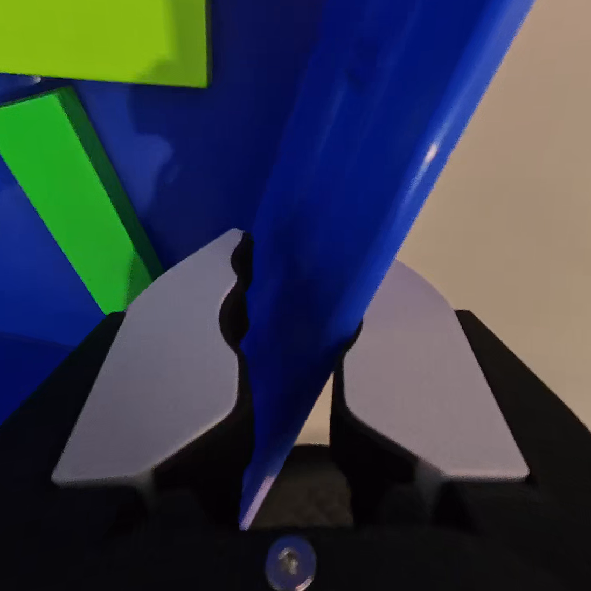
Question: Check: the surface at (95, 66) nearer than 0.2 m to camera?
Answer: Yes

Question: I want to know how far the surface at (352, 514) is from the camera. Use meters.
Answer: 0.297 m

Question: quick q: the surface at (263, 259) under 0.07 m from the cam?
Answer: No

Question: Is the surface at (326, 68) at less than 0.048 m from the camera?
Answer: No

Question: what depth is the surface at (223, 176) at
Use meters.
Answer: 0.164 m

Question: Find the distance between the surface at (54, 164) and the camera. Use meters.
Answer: 0.147 m

